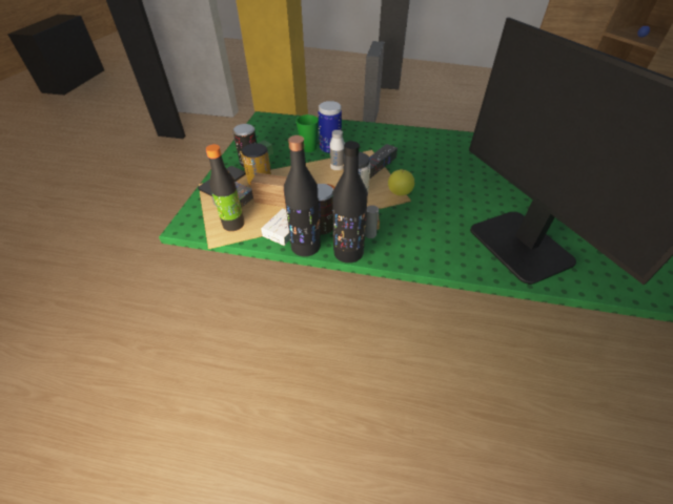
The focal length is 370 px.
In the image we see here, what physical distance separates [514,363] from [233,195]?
1161 mm

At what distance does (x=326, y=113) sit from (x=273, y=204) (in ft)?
1.121

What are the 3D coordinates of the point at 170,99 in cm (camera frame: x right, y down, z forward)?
(-102.3, -94.5, 231.4)

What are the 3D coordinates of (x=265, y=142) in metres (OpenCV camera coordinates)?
(-0.236, -0.366, 1.247)

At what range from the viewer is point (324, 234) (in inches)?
38.69

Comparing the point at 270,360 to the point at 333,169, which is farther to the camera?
the point at 270,360

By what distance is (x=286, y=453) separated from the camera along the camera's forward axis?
117.9 centimetres

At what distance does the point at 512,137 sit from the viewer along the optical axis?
2.848 ft

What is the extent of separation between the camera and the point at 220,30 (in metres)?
2.367

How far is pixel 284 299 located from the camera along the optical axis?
159.1 cm

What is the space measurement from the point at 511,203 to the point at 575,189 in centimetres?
31.4

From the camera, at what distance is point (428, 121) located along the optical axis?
2670mm

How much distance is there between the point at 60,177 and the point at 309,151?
71.11 inches

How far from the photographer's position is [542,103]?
77.3 cm

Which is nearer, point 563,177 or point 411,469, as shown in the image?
point 563,177

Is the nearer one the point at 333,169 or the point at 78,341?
the point at 333,169

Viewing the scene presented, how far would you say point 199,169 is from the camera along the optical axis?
7.427 ft
